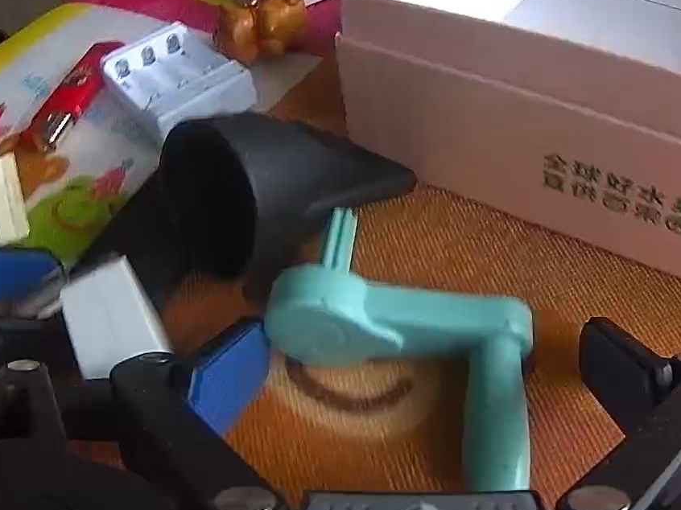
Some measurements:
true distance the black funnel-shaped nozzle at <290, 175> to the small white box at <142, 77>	14.7 centimeters.
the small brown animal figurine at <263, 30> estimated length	4.6 centimeters.
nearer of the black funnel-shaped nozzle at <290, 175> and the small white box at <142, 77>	The black funnel-shaped nozzle.
